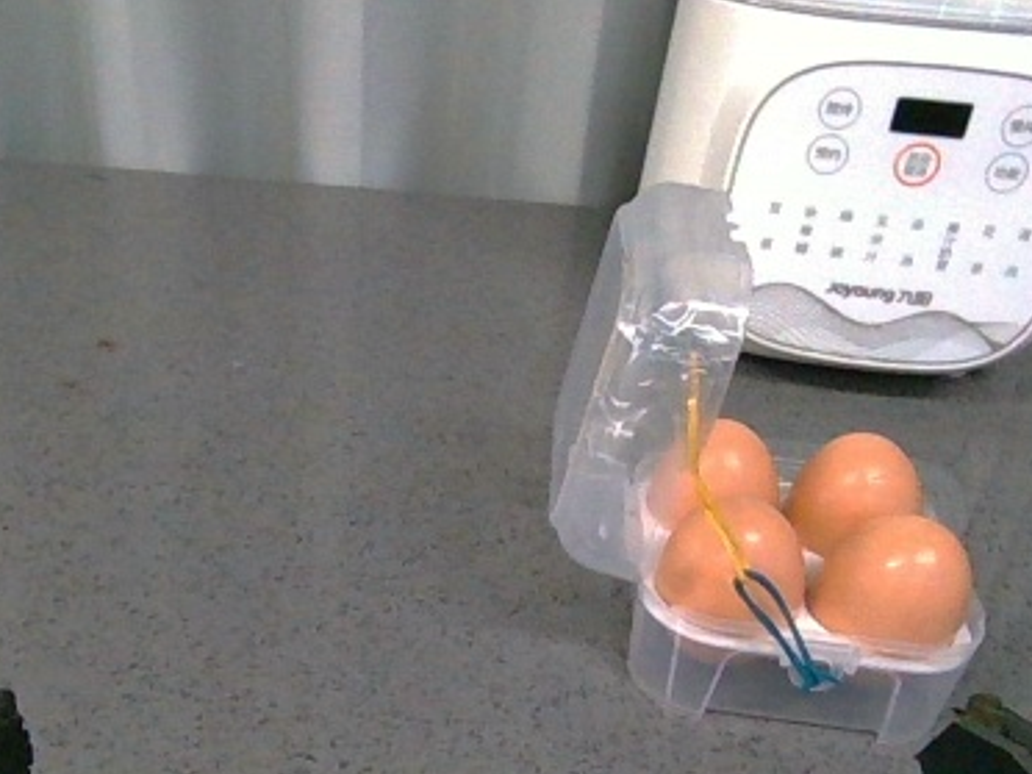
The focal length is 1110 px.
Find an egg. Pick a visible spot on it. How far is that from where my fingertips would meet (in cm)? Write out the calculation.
Where the fingertips would meet: pixel (476, 735), depth ≈ 10.2 cm
Egg: pixel (894, 583), depth ≈ 30.8 cm
Forward = object depth − fingertip depth = 30.8 − 10.2 = 20.6 cm
Right of the fingertips ≈ 13.5 cm
Down from the fingertips ≈ 0.1 cm
Distance = √(forward² + right² + down²) = √(20.6² + 13.5² + 0.1²) = 24.6 cm
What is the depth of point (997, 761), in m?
0.09
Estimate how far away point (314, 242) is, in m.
0.68
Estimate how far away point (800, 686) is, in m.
0.31
